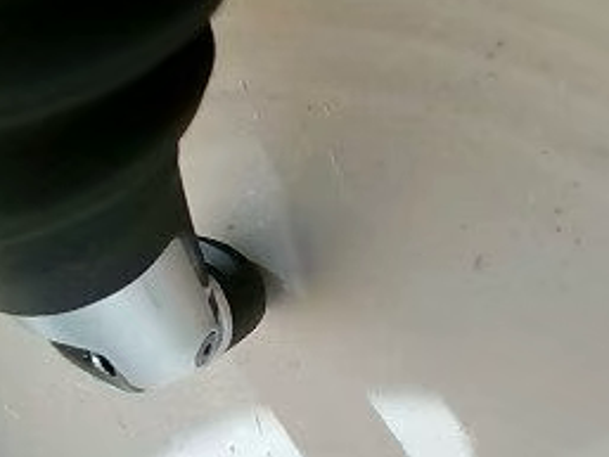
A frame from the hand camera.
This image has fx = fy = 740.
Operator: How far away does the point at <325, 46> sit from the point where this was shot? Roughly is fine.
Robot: ~105 millimetres
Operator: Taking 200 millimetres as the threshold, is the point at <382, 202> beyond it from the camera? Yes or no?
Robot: no
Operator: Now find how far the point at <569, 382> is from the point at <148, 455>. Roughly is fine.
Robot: ~88 millimetres
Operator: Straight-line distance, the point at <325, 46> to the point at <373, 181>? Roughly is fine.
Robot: ~22 millimetres
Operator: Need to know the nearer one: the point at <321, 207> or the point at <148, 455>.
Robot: the point at <321, 207>
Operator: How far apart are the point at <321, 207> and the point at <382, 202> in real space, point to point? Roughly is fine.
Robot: ~11 millimetres
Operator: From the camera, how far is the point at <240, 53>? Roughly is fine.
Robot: ~110 millimetres
